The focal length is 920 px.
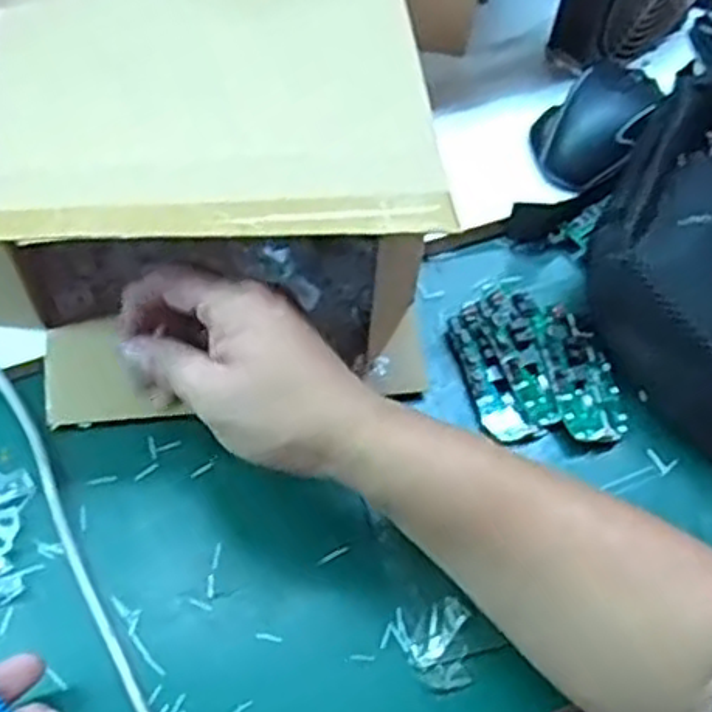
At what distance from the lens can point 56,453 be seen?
52.7 cm

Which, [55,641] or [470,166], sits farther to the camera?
[470,166]

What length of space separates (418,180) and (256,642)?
0.826 ft

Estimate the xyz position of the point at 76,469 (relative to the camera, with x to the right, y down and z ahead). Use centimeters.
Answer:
(-16.0, 6.5, 52.4)

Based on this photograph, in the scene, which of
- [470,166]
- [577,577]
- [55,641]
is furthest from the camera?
[470,166]

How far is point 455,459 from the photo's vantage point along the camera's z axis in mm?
442

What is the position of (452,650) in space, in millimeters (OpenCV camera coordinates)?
(51, 158, 482)

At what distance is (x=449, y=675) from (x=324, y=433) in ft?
0.501

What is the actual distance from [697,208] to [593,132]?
0.109 m

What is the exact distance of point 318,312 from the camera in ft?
1.873

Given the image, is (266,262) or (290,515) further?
(266,262)

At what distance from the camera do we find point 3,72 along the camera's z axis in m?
0.502

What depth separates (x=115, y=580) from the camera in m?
0.493

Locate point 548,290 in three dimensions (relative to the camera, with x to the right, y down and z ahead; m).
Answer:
(0.123, -0.041, 0.598)

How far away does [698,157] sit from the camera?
60.2 centimetres

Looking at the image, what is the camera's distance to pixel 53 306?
55.5cm

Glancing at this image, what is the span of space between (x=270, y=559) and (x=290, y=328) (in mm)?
140

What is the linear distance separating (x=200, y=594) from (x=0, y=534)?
0.113 metres

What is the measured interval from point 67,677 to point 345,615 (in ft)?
0.484

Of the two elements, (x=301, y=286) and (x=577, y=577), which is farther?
(x=301, y=286)

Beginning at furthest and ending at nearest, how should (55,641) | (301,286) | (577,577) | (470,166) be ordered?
(470,166) → (301,286) → (55,641) → (577,577)

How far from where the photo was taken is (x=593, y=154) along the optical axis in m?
0.637

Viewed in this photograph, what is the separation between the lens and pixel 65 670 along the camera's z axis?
464 millimetres
